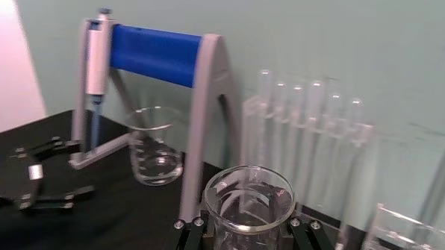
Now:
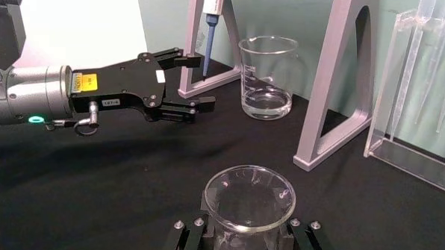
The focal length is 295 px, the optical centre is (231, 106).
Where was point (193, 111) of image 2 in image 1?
[69, 205]
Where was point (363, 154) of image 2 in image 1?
hidden
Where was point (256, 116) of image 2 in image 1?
[149, 182]
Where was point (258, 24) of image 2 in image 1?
[149, 90]
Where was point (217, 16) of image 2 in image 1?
[101, 95]
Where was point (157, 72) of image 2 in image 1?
[33, 167]
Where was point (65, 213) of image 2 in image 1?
out of view
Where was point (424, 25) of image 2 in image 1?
[265, 111]
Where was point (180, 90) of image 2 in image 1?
[73, 161]
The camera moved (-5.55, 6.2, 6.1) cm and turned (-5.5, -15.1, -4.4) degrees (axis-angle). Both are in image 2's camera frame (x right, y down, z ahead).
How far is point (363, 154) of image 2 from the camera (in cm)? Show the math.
Match in image 1: hidden, so can't triangulate
Depth: about 39.4 cm
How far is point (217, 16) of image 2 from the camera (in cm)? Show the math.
Match in image 1: (101, 95)
Lens distortion: small
With the camera's turn undone = (101, 95) rotated by (5.5, 15.1, 4.4) degrees = (187, 62)
Disparity in y = 62 - 16 = 46 px
Pixels from centre = 62 - 106 = -44 px
Depth = (focal length * move down - pixels from centre * move ahead) / disparity = (295 * 6.2 - (-44) * 6.1) / 46 = (1829 - (-268.4)) / 46 = 2097.4 / 46 = 45.6 cm
